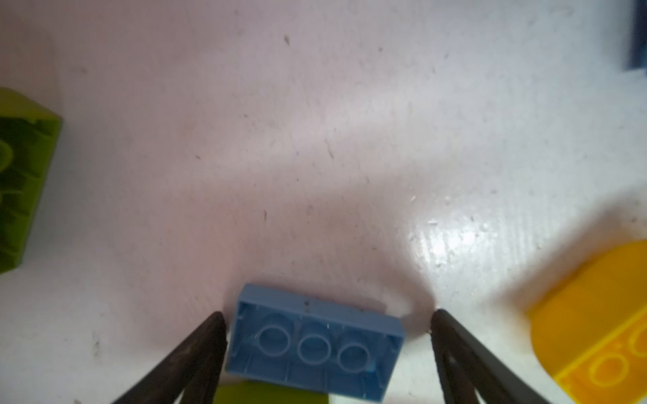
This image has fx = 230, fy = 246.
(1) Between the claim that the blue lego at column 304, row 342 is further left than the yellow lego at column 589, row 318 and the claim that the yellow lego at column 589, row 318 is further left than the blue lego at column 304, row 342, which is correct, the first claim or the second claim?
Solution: The first claim
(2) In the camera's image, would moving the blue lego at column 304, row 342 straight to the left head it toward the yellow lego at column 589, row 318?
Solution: No
